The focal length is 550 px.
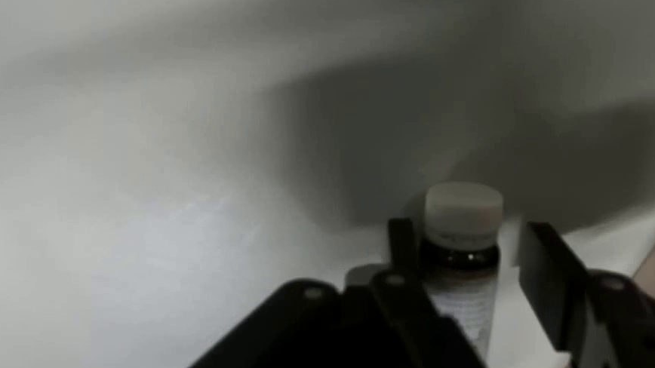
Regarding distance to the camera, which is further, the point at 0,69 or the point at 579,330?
the point at 0,69

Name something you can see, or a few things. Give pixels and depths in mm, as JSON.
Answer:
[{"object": "bottle", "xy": [462, 264], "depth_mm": 153}]

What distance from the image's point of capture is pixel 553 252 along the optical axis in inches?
5.60

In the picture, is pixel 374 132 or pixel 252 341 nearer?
pixel 252 341

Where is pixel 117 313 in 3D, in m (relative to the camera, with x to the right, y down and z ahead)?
(-0.067, 0.042, 0.183)

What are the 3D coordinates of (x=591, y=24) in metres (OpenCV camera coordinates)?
(0.075, -0.045, 0.153)

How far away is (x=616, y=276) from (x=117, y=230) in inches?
5.51

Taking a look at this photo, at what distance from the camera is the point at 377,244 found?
0.17 m

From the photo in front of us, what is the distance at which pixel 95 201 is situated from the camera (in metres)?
0.17

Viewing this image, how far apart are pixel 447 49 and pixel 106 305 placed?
132 millimetres

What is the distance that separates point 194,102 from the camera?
0.16 metres

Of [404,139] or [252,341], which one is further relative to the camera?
[404,139]

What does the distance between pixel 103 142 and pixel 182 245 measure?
0.125ft

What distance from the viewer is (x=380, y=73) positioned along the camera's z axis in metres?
0.16

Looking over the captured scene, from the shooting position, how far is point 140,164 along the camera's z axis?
0.17 m

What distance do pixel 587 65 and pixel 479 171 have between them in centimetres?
4.4

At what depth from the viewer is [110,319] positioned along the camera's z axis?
184 mm

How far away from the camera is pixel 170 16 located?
6.02 inches
